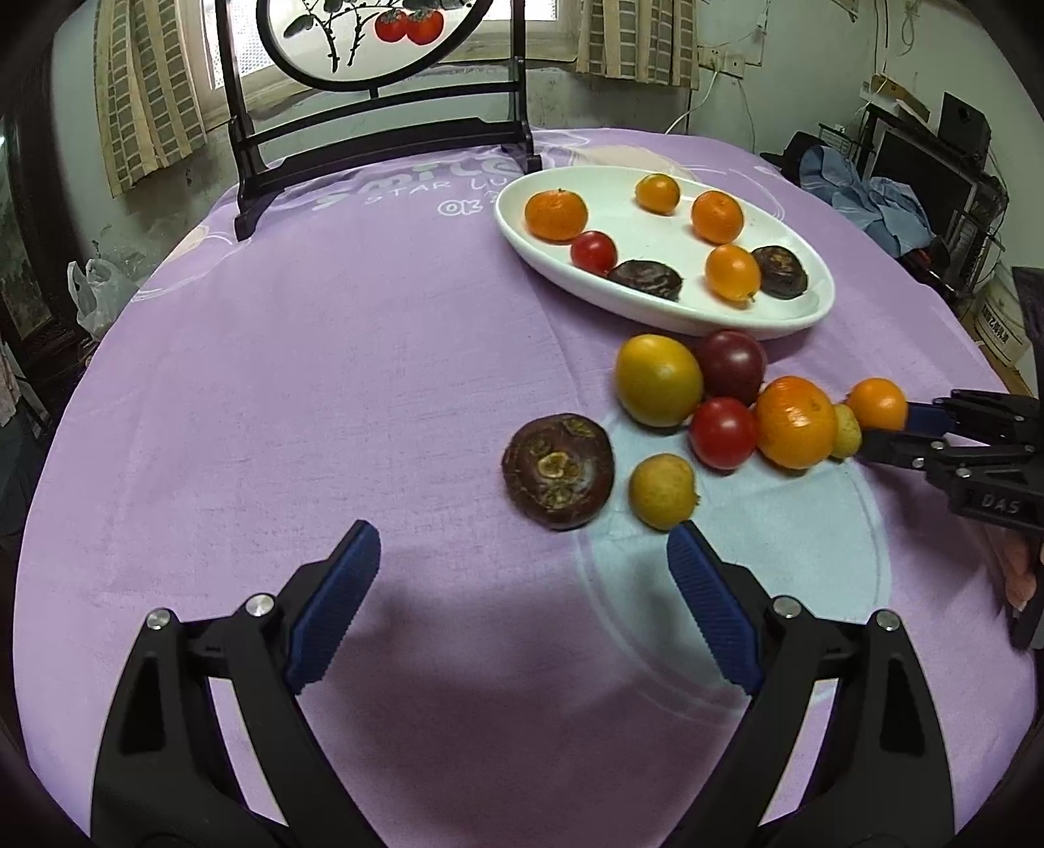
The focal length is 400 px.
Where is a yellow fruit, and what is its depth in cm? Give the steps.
Position in the image: (658, 372)
Opposite edges: (659, 335), (659, 427)
Apparent span = 427 - 335 = 92 px
Real span: about 3.9 cm
Depth = focal length * real span / apparent span = 400 * 3.9 / 92 = 17.0 cm
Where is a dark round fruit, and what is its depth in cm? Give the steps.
Position in the image: (560, 469)
Opposite edges: (546, 417), (574, 528)
Apparent span = sqrt((574 - 546)^2 + (528 - 417)^2) = 114 px
Real span: about 4.2 cm
Depth = focal length * real span / apparent span = 400 * 4.2 / 114 = 14.7 cm
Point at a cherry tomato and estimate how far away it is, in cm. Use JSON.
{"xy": [723, 431], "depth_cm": 14.7}
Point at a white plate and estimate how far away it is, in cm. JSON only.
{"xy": [639, 233], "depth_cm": 28.3}
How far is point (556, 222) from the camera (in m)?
0.25
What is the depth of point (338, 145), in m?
0.36
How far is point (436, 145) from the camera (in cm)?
39.2
